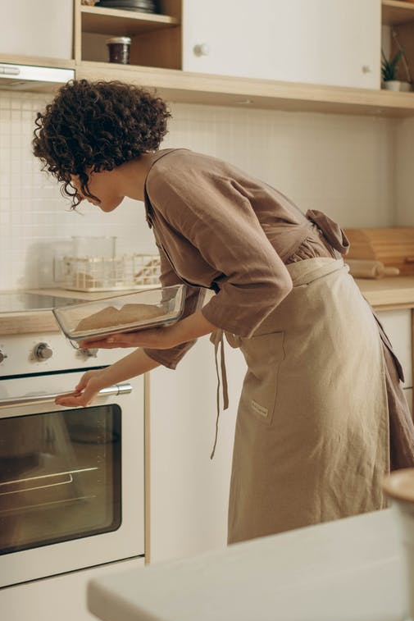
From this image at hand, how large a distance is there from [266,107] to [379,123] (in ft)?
2.17

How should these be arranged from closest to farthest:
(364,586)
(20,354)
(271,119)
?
(364,586)
(20,354)
(271,119)

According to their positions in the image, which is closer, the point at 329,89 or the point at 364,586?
the point at 364,586

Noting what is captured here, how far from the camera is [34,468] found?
2.45m

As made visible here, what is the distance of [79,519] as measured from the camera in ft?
8.29

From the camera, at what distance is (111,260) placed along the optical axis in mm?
3026

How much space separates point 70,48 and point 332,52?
3.42 feet

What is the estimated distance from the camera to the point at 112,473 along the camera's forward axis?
8.47 ft

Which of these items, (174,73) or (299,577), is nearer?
(299,577)

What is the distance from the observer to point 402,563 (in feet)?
2.73

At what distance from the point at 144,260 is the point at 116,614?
230cm

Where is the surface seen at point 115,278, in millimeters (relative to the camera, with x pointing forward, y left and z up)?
(3033, 278, 97)

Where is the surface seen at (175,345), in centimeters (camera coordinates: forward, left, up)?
(180, 6, -6)

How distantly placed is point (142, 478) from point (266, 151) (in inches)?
59.1

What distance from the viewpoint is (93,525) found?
8.36 feet

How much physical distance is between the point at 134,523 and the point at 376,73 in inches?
72.3

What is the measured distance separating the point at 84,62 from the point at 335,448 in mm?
1402

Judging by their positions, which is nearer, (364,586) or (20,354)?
(364,586)

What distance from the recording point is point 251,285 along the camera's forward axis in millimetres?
1604

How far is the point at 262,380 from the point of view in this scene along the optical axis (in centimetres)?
194

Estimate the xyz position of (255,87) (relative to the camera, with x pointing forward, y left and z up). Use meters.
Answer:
(3.15, -0.15, 0.71)

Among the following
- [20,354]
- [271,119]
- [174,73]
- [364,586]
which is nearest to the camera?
[364,586]

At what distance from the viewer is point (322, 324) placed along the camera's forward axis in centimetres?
189
